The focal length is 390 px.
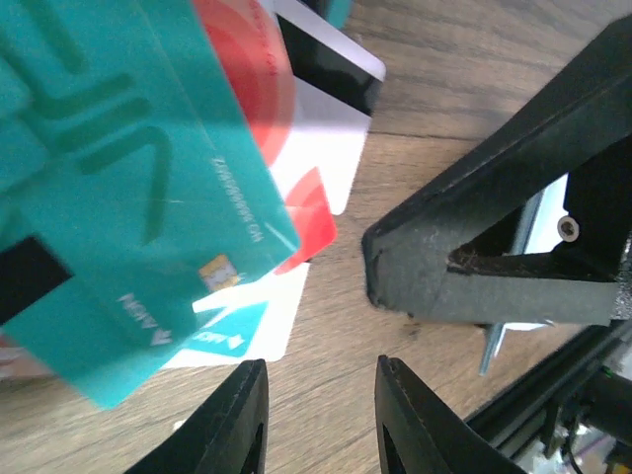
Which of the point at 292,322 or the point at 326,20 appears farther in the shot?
the point at 292,322

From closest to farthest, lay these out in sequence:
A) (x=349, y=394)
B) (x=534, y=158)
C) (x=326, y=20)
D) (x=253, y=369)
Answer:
(x=534, y=158) → (x=253, y=369) → (x=326, y=20) → (x=349, y=394)

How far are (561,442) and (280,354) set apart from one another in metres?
0.392

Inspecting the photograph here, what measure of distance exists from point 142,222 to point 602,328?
0.503m

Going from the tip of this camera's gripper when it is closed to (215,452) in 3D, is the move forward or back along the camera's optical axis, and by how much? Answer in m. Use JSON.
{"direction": "back", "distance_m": 0.037}

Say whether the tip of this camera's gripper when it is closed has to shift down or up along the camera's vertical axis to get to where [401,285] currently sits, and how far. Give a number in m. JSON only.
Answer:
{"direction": "up", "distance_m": 0.027}

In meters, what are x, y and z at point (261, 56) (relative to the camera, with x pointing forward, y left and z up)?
(0.102, 0.016, 0.049)

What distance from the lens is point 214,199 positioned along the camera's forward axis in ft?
0.336

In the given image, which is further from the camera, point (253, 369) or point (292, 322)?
point (292, 322)

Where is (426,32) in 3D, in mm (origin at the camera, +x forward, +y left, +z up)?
(141, -39, 77)

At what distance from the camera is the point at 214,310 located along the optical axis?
4.40 inches

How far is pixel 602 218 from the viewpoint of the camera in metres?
0.085

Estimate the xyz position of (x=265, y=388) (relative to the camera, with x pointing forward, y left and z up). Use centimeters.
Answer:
(9.6, 1.4, -3.7)

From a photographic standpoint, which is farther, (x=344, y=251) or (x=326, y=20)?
(x=344, y=251)

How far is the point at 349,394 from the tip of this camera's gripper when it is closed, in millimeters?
80

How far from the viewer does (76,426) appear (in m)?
0.098

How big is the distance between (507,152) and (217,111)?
6.9 centimetres

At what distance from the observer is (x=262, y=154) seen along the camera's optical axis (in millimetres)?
109

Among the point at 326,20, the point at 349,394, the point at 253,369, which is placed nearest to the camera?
the point at 253,369

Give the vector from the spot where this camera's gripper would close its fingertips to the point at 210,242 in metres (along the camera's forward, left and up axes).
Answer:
(0.010, 0.030, 0.034)

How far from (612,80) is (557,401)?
15.13 inches

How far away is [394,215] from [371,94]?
83mm

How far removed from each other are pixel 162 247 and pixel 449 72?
129mm

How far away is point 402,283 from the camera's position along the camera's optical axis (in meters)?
0.066

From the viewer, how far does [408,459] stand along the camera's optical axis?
71 mm

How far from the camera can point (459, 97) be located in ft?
0.536

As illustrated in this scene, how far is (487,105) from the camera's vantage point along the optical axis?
0.583ft
